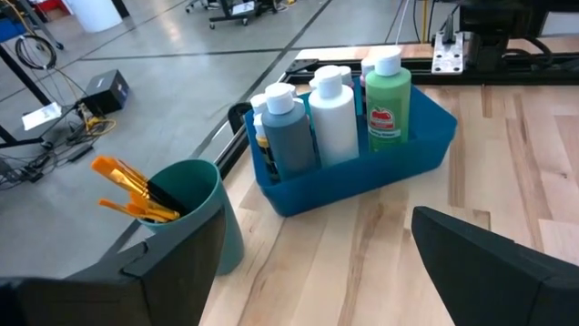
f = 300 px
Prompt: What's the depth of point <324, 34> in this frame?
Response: 3.12m

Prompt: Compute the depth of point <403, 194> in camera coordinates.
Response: 0.37m

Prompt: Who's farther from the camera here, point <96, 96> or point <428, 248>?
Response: point <96, 96>

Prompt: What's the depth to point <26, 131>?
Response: 2.62m

